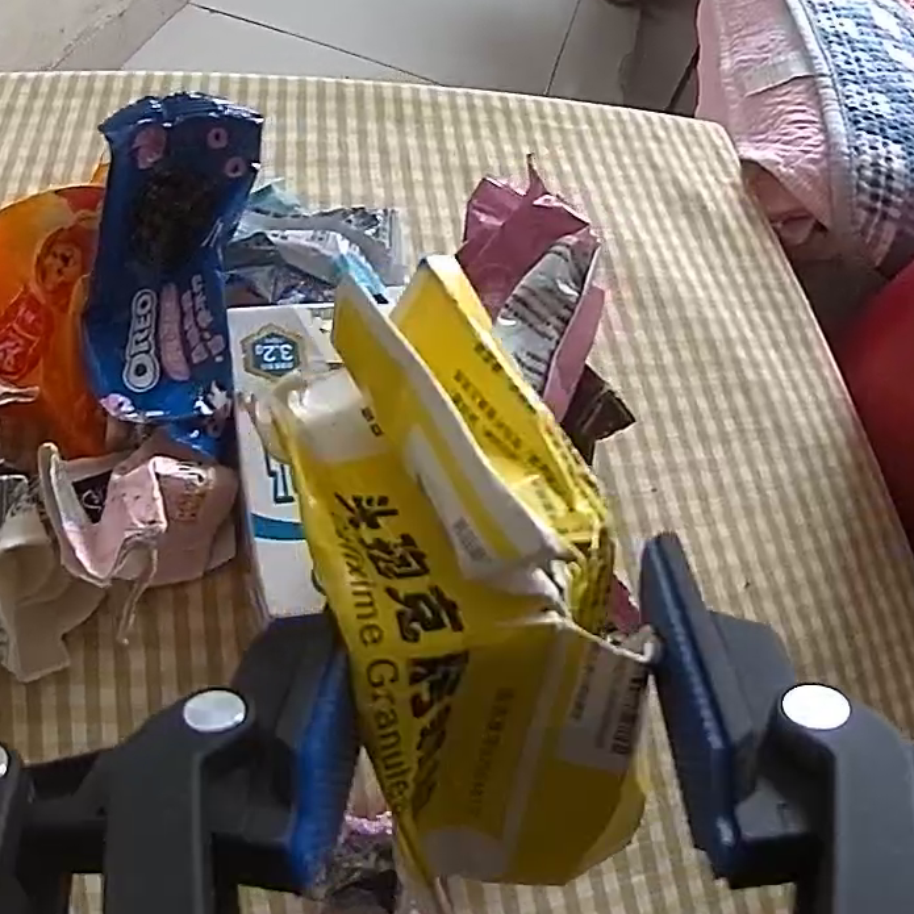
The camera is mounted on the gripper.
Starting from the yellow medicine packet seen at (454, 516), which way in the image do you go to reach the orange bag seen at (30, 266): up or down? up
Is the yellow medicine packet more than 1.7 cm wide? Yes.
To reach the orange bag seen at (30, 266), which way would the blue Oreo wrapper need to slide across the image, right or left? left
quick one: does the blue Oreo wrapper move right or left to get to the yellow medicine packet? right
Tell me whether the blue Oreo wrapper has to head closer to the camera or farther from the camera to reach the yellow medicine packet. closer
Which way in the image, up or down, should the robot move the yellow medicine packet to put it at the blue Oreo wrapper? up
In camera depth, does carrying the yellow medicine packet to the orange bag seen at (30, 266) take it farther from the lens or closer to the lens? farther
